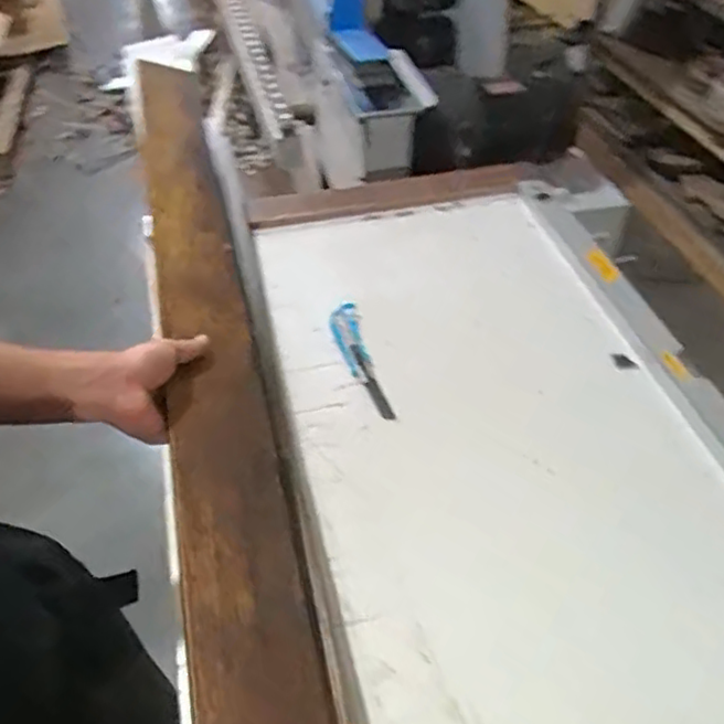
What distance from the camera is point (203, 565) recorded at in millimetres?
575

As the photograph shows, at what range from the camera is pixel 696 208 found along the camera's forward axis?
2.470 metres

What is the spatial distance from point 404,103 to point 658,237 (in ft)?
4.300

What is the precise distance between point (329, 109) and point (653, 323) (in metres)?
1.161

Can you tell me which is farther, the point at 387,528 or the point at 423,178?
the point at 423,178

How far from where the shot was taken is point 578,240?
1136mm

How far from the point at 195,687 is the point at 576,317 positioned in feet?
2.510

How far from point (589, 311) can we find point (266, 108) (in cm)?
78.3

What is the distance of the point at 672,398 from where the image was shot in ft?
2.919

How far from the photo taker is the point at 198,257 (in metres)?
0.862

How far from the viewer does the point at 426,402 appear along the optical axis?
100.2 cm

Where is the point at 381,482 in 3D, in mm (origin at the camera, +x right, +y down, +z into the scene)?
(23, 141, 833)

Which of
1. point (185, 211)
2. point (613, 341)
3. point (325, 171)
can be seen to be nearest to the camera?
point (185, 211)

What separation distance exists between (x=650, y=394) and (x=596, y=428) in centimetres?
8.2

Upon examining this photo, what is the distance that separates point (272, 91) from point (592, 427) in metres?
0.958

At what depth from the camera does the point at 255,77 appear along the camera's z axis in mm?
1536

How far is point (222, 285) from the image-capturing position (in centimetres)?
84.3

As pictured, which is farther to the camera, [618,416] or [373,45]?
[373,45]

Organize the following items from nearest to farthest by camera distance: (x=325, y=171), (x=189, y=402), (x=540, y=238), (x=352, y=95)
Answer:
1. (x=189, y=402)
2. (x=540, y=238)
3. (x=352, y=95)
4. (x=325, y=171)

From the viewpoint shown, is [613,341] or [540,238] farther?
[540,238]

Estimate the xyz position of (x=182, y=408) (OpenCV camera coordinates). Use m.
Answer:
(-0.174, 0.046, 0.693)

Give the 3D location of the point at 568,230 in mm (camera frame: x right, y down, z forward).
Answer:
(335, -214, 1156)

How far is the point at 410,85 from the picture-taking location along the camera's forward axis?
4.841 ft
